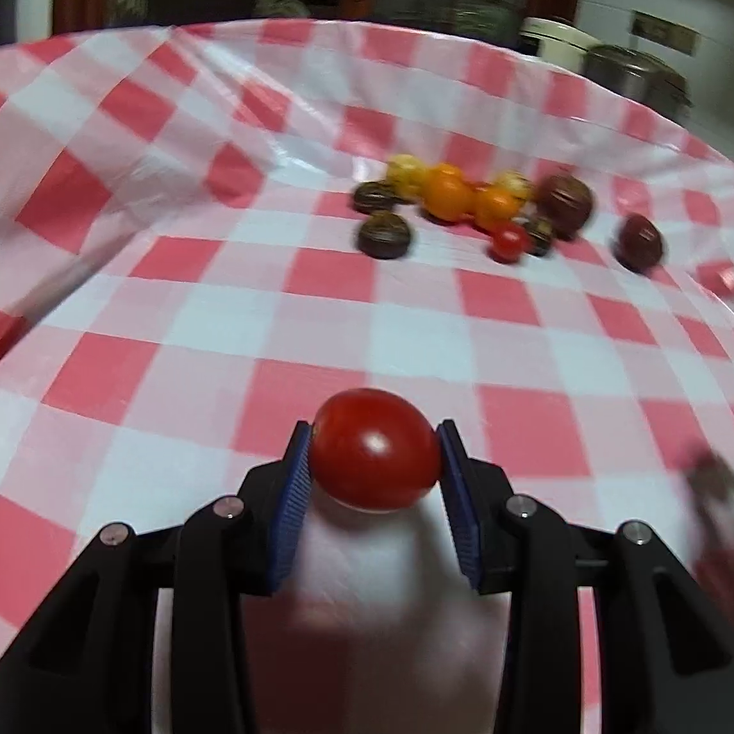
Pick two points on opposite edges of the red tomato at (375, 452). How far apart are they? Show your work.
Real size ≈ 3.3 cm
Edges: (367, 509), (385, 391)
Size in the image = √((385 - 367)² + (509 - 391)²) = 119 px
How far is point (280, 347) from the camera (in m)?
0.20
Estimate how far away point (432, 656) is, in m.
0.10
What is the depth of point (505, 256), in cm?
29.7
